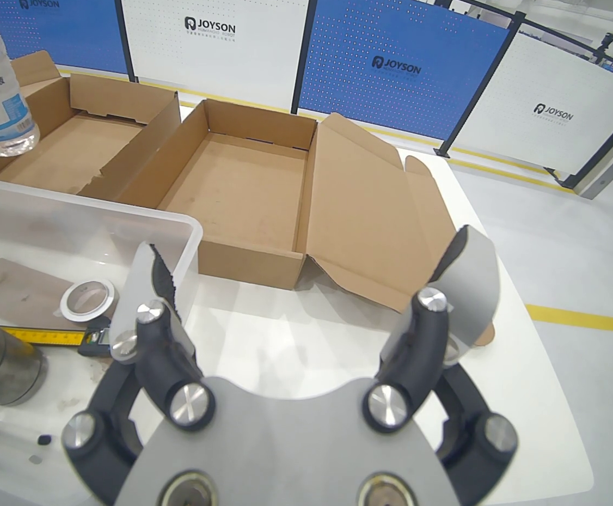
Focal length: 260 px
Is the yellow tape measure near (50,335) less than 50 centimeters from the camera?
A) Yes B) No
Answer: A)
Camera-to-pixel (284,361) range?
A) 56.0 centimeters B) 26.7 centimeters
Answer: B)
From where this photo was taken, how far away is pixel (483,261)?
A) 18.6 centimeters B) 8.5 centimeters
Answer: B)
